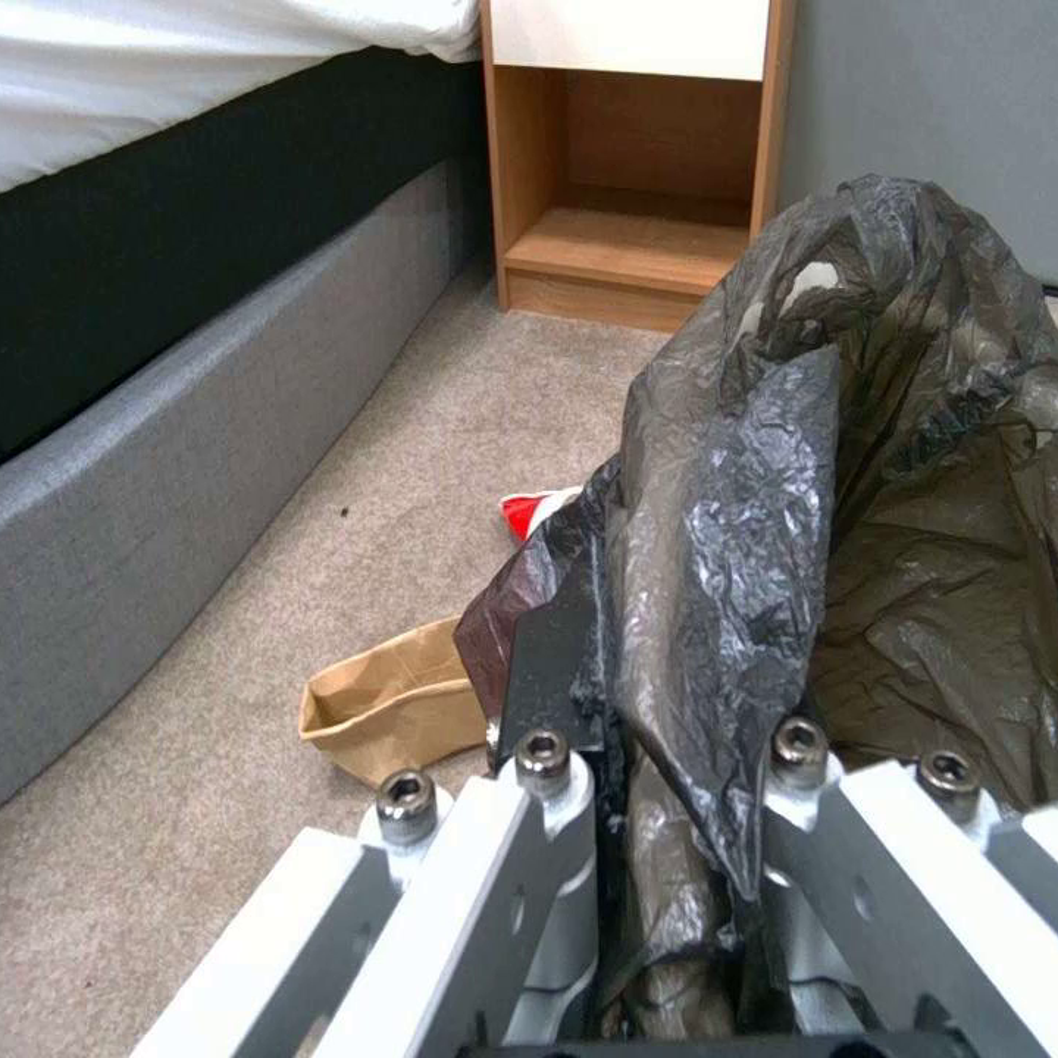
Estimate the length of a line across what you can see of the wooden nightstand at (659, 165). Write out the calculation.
Physical size ≈ 41.5 cm
Edges: (491, 165), (778, 165)
Apparent size = 778 - 491 = 287 px
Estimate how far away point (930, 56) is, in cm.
102.7
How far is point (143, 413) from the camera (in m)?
0.611
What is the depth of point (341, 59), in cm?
75.8
